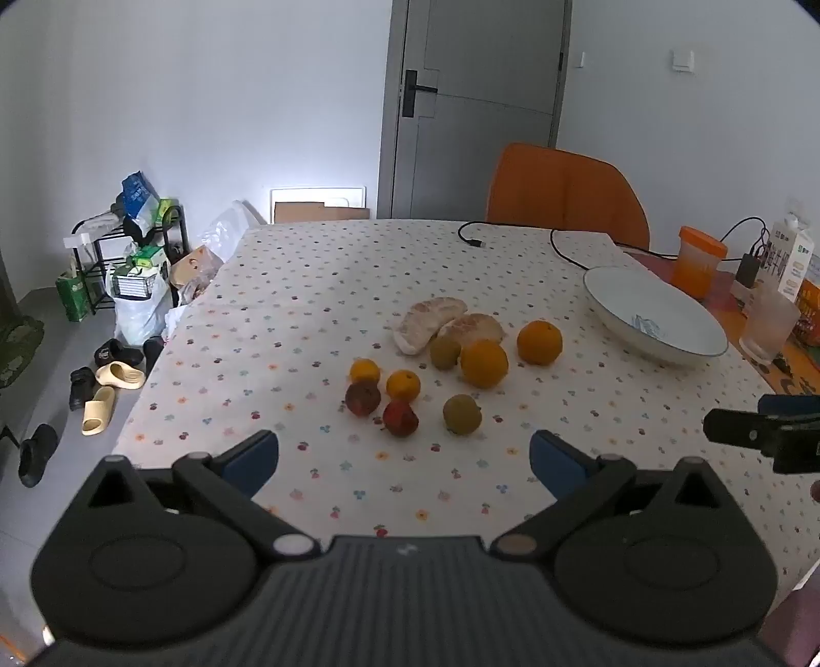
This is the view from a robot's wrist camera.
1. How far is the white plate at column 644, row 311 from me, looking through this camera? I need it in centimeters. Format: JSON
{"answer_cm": 44.2}
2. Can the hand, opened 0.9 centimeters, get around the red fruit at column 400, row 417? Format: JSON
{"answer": false}
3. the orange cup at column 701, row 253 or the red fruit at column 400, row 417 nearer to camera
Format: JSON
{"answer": "red fruit"}
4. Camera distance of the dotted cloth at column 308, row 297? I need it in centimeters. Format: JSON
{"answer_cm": 40.6}
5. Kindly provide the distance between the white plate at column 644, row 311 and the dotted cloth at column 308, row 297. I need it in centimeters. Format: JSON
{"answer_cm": 42.8}
